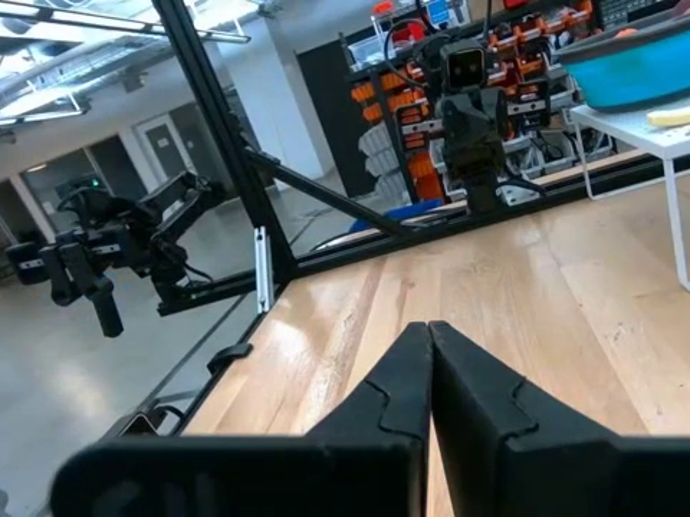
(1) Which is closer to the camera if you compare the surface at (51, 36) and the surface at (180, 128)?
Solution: The surface at (51, 36)
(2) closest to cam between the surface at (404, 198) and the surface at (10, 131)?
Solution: The surface at (404, 198)
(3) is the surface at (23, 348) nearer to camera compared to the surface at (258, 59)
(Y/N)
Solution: Y
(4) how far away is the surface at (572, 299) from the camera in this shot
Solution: 0.45 meters
